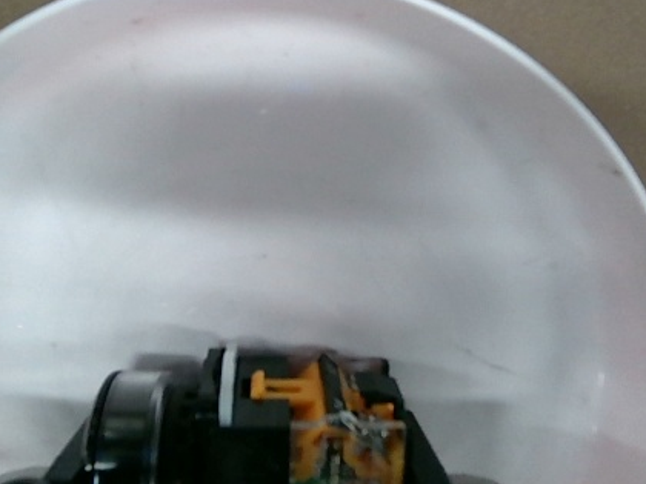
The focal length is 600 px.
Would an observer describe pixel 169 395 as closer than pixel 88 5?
No

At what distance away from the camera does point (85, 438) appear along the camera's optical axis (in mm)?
125

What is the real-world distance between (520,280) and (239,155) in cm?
7.2

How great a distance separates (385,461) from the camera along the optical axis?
4.97 inches

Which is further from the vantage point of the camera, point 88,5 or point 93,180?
point 93,180

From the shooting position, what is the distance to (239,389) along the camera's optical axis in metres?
0.133

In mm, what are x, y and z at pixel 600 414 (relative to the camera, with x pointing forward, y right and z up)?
(148, 67, -42)

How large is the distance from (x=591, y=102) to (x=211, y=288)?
9.6 centimetres

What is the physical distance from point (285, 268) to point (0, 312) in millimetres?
70

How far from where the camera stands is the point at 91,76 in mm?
122

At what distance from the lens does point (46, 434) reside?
154 millimetres

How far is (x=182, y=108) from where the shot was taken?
0.128 m

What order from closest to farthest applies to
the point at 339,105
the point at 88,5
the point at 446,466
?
the point at 88,5 → the point at 339,105 → the point at 446,466

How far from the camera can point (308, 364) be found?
0.475 ft

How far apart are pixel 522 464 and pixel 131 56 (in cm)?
13.7

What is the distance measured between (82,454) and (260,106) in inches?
3.31

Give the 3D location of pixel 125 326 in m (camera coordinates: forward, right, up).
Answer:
(0.145, -0.049, -0.021)

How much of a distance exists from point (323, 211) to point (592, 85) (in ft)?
0.213

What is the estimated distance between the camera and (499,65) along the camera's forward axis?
0.395ft

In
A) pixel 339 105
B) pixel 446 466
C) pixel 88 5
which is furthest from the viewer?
pixel 446 466

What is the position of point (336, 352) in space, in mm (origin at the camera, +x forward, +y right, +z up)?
(148, 3, -27)

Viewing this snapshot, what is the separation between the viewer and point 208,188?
135mm

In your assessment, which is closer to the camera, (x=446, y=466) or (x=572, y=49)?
(x=572, y=49)
